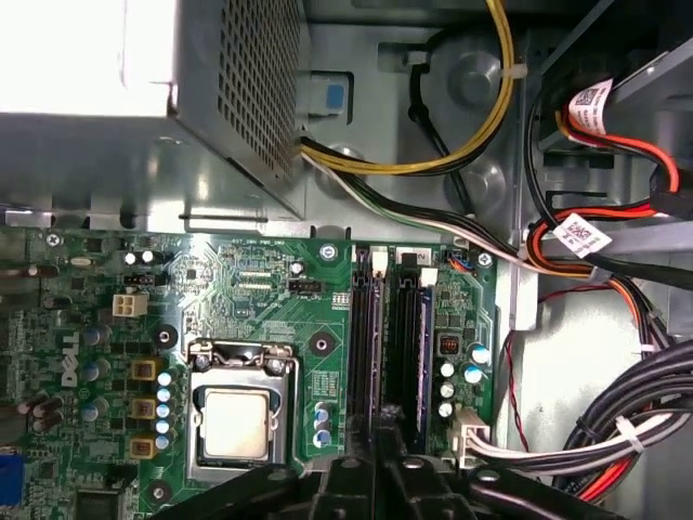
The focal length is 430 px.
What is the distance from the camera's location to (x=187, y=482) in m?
0.203

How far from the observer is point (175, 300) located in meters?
0.203

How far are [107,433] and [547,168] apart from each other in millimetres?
246

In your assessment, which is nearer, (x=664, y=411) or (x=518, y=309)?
(x=664, y=411)

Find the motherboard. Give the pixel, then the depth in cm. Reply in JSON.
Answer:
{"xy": [272, 291], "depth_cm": 20.2}

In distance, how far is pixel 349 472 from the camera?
0.101 m

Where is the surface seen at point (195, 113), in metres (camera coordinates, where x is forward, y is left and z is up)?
(0.069, 0.025, 0.025)

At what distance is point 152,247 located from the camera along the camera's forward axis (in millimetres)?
204

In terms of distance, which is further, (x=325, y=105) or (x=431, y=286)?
(x=325, y=105)

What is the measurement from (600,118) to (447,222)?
0.075 metres

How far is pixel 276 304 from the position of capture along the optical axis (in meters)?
0.202

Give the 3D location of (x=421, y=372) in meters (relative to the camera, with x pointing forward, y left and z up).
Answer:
(0.179, -0.031, -0.045)

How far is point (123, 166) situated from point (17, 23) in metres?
0.039

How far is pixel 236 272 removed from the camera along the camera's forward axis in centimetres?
20.3

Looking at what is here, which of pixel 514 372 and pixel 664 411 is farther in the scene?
pixel 514 372

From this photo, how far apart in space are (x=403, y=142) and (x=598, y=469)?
158 mm

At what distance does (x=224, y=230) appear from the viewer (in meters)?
0.207

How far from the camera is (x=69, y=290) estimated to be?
20.5 cm
